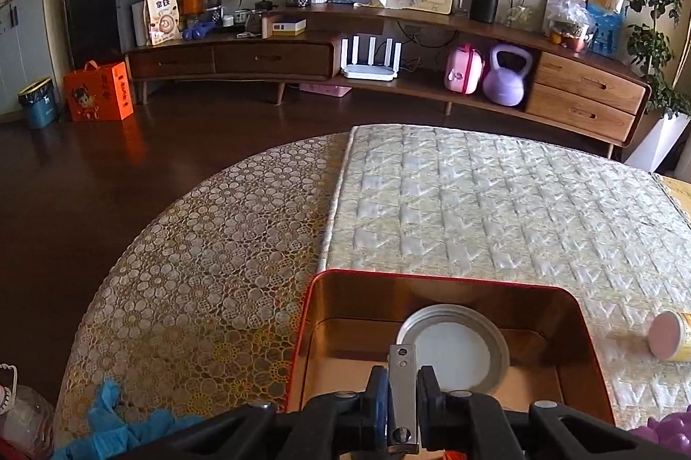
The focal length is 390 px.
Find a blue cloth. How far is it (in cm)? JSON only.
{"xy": [112, 436], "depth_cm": 16.9}
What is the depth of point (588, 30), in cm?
127.7
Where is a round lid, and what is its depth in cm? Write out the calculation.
Position in the image: (467, 352)
Endpoints: (422, 309), (497, 386)
Apparent size = √((497 - 422)² + (386 - 309)²) = 107 px
Physical size ≈ 7.3 cm
Distance = focal length × physical size / apparent size = 390 × 7.3 / 107 = 26.6 cm
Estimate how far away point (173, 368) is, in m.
0.25
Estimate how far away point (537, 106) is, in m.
1.44
